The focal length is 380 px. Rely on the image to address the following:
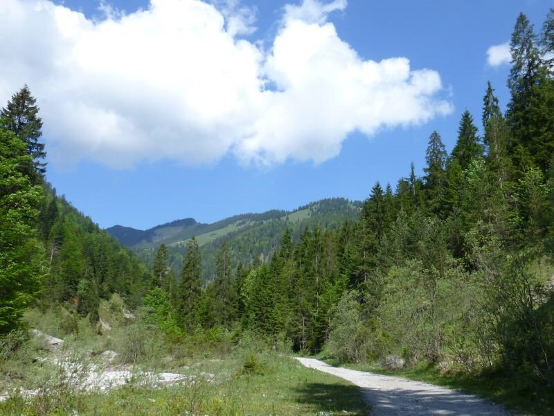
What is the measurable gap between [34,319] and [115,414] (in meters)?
34.6

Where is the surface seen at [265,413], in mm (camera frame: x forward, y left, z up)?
(10383, 311, -5588)

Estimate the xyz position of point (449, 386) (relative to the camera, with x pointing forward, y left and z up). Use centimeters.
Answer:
(1767, -797, -826)

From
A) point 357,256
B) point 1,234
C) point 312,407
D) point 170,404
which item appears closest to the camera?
point 170,404

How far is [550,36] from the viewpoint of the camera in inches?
1807

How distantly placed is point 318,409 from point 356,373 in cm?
1941

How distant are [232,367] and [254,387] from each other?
6130 millimetres

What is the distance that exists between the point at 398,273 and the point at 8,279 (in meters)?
31.5

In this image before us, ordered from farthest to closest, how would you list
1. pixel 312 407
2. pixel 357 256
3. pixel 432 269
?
1. pixel 357 256
2. pixel 432 269
3. pixel 312 407

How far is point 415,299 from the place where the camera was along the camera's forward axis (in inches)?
1077

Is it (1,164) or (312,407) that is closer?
(312,407)

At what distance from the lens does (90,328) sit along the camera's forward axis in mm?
79500

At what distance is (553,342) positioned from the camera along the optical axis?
521 inches

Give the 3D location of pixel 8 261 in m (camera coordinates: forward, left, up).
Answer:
(21.55, 15.16, -2.99)

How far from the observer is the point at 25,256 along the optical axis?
2511cm

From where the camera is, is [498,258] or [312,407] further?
[498,258]

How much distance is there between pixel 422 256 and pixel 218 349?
1033 inches

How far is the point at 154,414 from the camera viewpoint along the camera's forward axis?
369 inches

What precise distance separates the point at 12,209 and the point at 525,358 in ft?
89.5

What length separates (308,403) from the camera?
1298 cm

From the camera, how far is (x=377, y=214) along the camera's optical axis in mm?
74812

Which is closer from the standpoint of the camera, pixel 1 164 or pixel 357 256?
pixel 1 164

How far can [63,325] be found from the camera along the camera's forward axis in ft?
228
